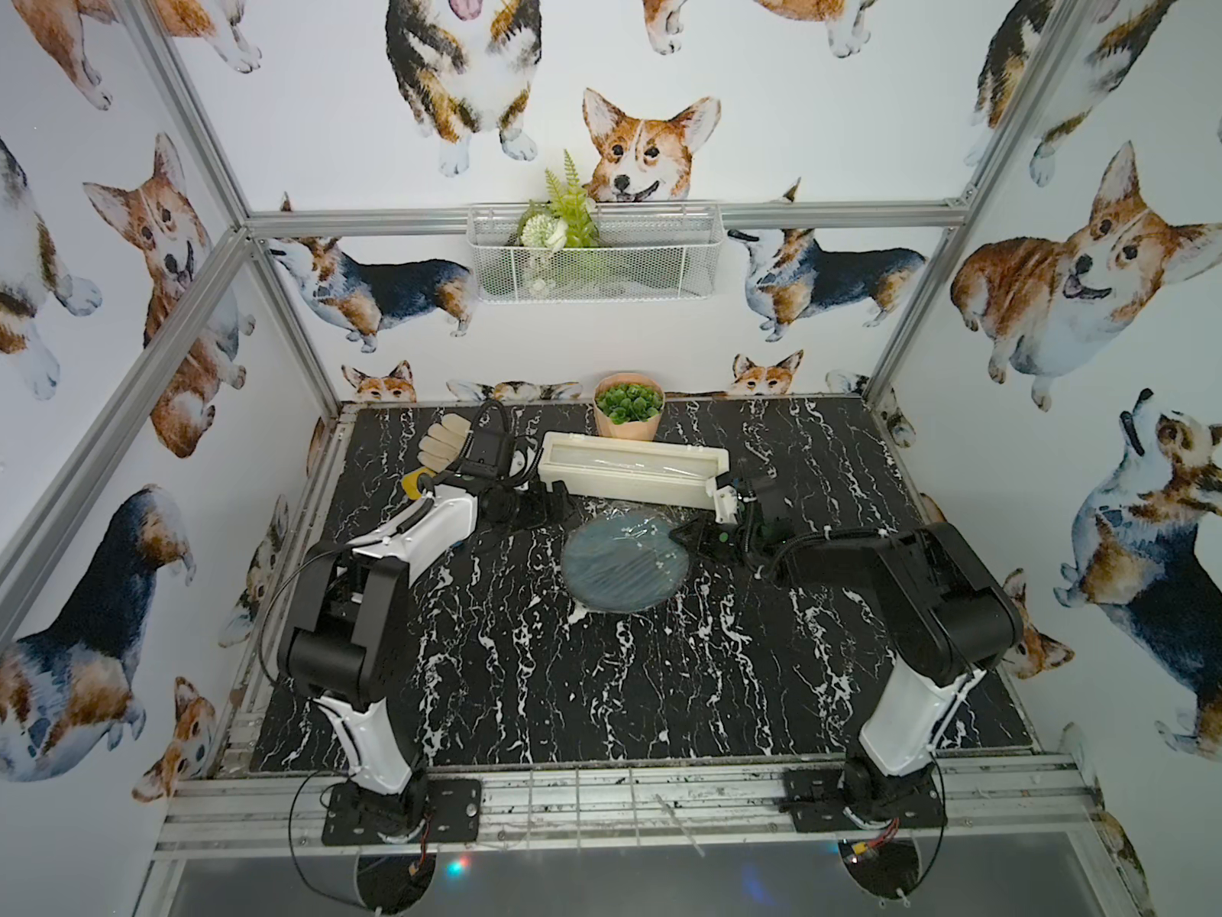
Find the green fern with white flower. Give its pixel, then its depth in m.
(564, 218), 0.835 m
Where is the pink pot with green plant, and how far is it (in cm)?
(628, 405), 103.4 cm
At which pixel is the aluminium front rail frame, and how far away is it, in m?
(1021, 808), 0.760 m
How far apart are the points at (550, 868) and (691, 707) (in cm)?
28.1
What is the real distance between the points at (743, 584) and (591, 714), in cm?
33.0
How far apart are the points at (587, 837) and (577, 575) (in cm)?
36.2
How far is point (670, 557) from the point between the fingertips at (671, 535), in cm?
4.4
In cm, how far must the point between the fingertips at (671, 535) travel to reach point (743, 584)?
14.4
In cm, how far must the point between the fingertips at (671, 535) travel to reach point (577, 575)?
17.9
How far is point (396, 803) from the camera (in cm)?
63.2
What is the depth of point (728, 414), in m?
1.234
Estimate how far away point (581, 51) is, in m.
0.790
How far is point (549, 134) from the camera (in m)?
0.868
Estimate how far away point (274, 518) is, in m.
1.046
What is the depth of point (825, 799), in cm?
75.4
